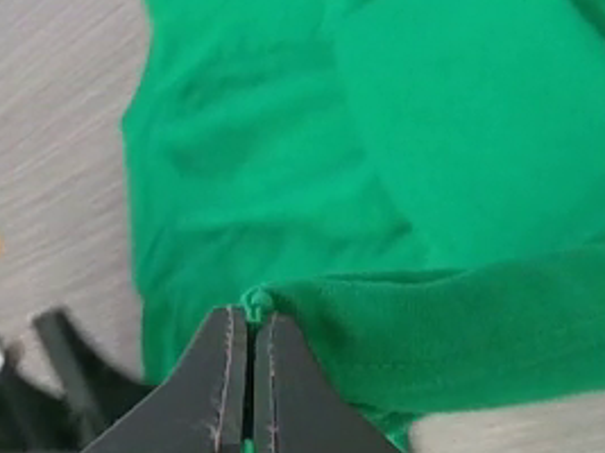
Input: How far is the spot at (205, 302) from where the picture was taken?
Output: 0.502 m
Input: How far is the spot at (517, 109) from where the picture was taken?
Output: 0.345 m
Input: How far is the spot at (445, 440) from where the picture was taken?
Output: 0.397 m
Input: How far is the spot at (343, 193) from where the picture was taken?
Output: 0.437 m
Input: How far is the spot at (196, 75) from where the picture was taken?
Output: 0.520 m
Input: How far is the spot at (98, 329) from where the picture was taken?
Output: 0.578 m
